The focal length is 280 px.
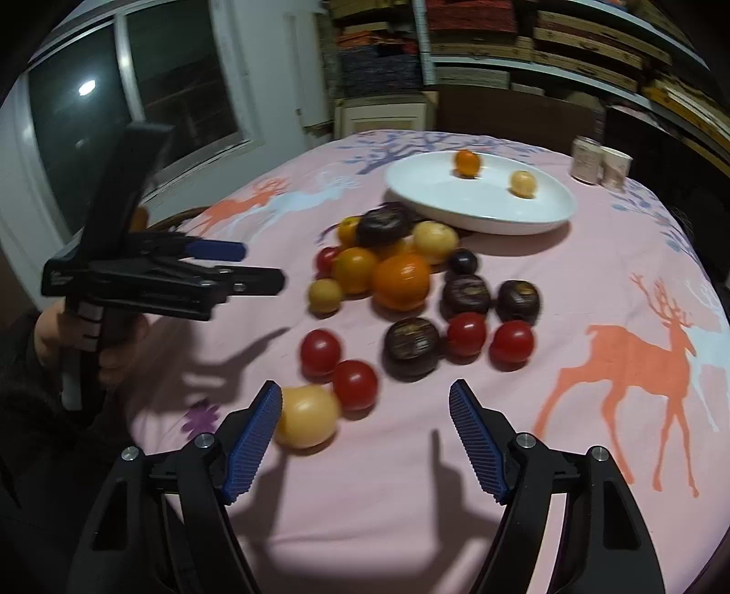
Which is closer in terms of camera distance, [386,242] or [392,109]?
[386,242]

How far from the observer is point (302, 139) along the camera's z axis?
1443mm

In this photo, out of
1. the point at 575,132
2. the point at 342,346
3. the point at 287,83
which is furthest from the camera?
the point at 287,83

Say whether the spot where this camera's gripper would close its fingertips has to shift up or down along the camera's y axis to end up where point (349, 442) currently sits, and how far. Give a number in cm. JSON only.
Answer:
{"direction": "down", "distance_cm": 3.9}

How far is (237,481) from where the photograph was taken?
64 millimetres

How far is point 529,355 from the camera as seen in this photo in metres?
0.163

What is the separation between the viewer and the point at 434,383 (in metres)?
0.173

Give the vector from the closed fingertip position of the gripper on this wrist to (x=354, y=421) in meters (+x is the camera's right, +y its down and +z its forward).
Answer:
(-0.009, 0.030, 0.032)

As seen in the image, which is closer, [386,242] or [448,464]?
[448,464]

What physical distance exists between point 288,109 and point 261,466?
1735 mm

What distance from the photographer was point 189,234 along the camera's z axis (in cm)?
36.7

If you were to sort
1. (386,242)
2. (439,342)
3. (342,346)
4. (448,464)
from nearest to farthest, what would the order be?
(448,464), (439,342), (342,346), (386,242)

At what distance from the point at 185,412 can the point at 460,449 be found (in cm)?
18.9

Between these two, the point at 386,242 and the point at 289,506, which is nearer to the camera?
the point at 289,506

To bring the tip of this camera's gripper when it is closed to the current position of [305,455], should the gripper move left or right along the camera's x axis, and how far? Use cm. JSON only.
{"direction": "left", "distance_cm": 3.7}

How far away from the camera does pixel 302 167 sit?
20.30 inches

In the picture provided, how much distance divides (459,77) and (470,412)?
5.326 ft

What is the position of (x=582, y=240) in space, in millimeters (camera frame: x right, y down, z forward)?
(259, -86, 259)

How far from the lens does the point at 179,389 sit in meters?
0.182

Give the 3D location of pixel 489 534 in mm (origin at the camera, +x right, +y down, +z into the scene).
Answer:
(63, 115, 100)

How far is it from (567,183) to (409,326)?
47.4cm

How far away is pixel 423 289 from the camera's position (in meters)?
0.202

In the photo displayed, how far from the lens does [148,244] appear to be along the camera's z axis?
0.164 metres

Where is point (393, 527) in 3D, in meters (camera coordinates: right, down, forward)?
(0.013, 0.110, 0.112)

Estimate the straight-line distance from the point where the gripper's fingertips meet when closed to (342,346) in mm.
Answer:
78

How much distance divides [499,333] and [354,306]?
11.6 cm

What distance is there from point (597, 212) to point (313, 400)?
0.468 meters
